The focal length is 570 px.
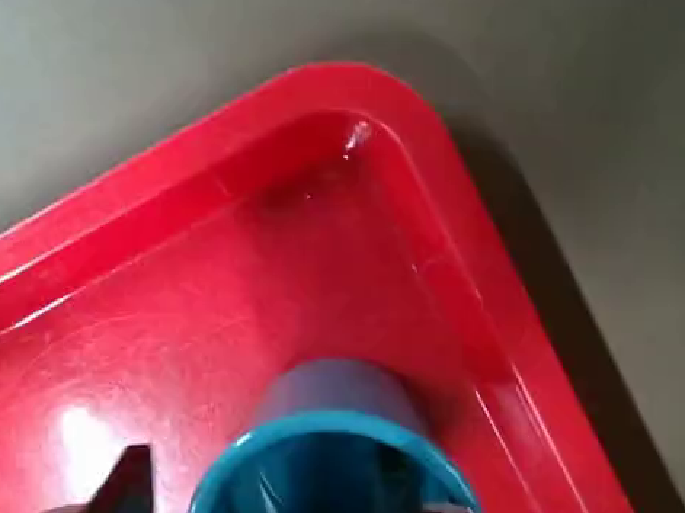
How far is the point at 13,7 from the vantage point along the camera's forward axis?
0.19 m

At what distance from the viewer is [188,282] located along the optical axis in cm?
19.9

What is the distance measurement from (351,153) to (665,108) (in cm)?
10.5

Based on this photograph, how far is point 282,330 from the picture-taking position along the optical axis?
0.661 feet

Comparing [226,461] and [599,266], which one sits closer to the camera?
[226,461]

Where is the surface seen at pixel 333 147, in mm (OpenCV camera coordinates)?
(-3, -36, 188)

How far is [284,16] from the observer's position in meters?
0.19

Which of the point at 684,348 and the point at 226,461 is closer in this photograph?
the point at 226,461

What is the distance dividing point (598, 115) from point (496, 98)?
34mm

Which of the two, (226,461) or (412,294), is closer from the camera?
(226,461)

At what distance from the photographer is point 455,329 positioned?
0.20m

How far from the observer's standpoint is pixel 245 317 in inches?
7.91

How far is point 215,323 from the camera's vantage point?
0.20 metres

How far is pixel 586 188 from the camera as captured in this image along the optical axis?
198 millimetres

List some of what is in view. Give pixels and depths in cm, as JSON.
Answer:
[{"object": "red tray", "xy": [309, 87], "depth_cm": 16.5}]

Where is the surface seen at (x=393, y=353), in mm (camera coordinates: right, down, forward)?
(18, 35, 202)

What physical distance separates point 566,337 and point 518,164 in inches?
2.48

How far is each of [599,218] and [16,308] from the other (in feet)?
0.68
